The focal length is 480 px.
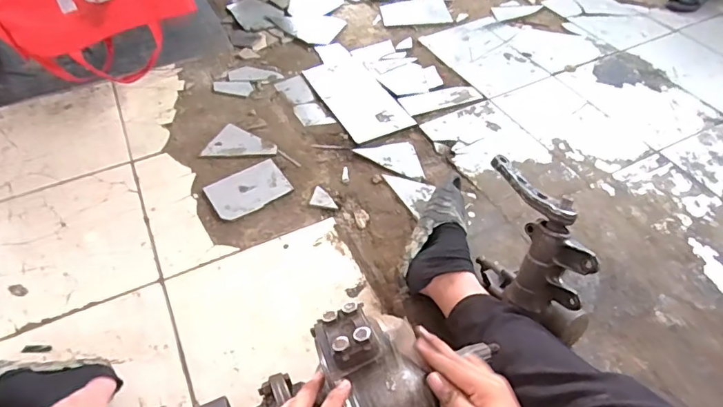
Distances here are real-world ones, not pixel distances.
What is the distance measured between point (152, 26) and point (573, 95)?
3.813 feet

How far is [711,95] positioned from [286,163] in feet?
3.986

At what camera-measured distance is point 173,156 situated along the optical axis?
1.219 meters

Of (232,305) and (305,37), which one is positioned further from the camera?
(305,37)

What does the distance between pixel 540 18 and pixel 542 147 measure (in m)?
0.605

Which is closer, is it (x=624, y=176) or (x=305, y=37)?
(x=624, y=176)

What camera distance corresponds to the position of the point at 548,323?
0.829 meters

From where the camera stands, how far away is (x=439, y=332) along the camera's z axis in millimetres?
902

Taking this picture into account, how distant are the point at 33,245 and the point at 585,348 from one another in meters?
1.166

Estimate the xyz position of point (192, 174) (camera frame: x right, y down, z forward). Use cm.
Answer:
(-41.7, -7.1, 118.8)

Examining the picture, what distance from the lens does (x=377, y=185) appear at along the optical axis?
3.873ft

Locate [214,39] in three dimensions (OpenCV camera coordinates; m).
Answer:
(-0.458, -0.512, 1.503)

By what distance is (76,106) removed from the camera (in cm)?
128.8

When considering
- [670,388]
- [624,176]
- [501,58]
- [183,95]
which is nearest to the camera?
[670,388]

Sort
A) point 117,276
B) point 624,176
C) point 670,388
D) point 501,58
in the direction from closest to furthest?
point 670,388 → point 117,276 → point 624,176 → point 501,58

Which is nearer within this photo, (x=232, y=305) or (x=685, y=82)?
(x=232, y=305)

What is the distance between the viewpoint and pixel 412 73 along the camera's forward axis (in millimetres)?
1436

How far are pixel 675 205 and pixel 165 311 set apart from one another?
116.7 centimetres

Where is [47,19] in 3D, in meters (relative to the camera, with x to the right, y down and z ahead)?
(-0.716, -0.420, 1.098)

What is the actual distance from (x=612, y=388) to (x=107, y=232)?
1.015 meters

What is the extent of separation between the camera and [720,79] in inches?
54.91

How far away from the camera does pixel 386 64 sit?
1.462m

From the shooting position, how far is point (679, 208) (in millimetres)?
1130
